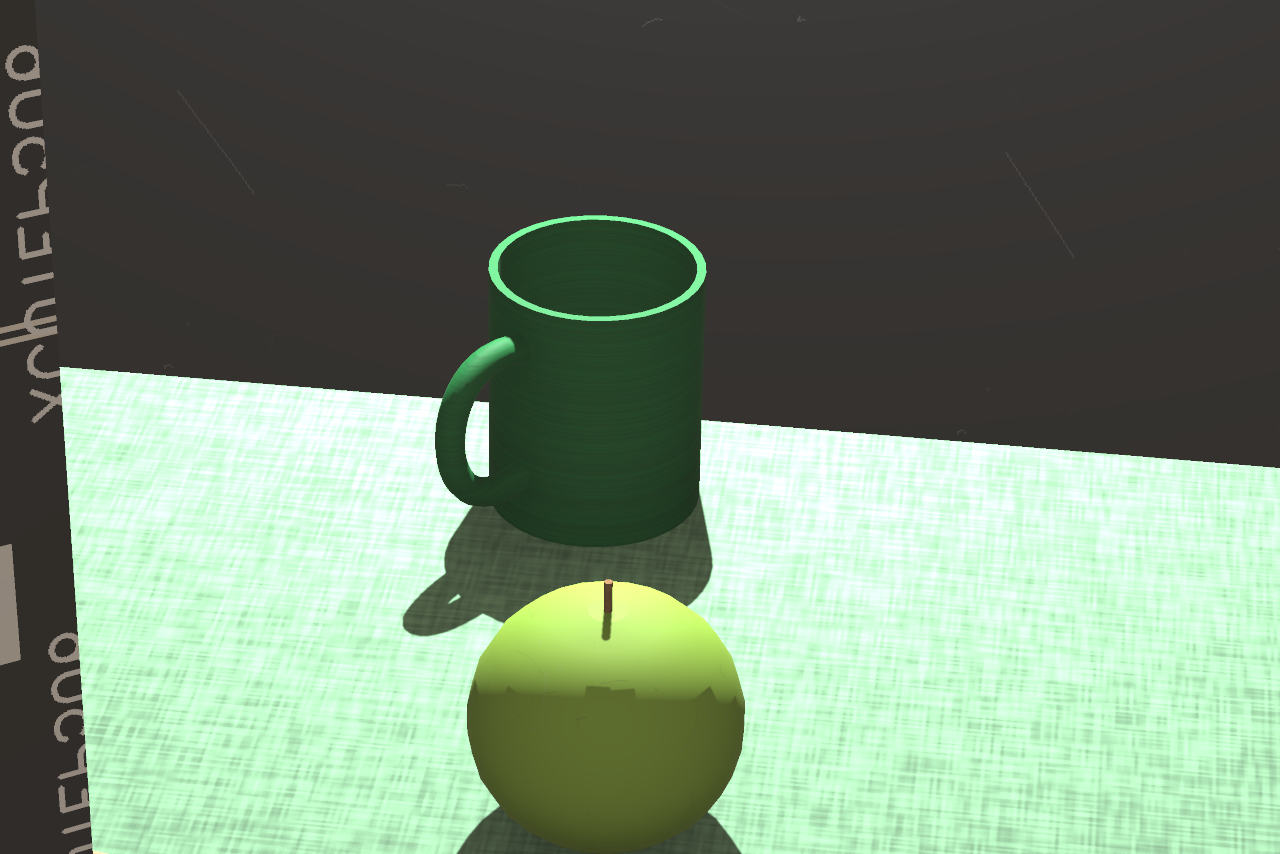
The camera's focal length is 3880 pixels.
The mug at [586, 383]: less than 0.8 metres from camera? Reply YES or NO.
NO.
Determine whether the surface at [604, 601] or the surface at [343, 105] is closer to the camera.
surface at [604, 601]
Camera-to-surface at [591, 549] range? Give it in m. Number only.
1.30
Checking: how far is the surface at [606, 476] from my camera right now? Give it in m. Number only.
1.28
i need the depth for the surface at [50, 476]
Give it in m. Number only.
1.03
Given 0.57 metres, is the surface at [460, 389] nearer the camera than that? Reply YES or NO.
NO.
